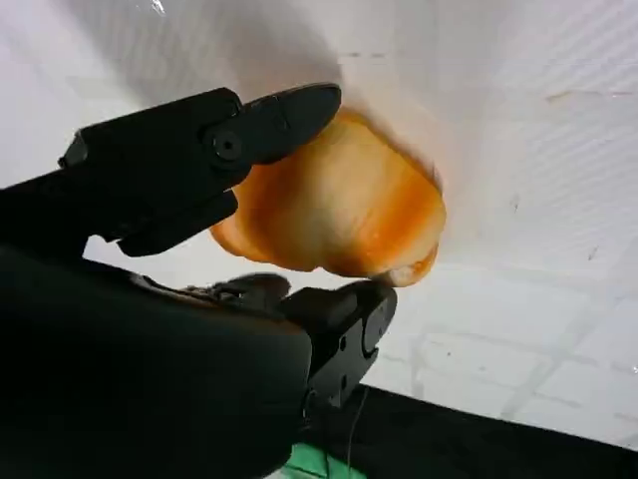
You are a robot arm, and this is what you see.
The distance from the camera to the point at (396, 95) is 134mm.
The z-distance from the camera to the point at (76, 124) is 216mm.
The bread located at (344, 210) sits 130mm from the camera.
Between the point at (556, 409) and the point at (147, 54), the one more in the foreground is the point at (147, 54).
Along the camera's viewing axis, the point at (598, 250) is 160mm out.
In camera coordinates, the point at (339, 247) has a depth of 134mm.
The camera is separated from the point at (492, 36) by 108mm.
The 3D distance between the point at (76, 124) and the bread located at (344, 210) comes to 176mm.
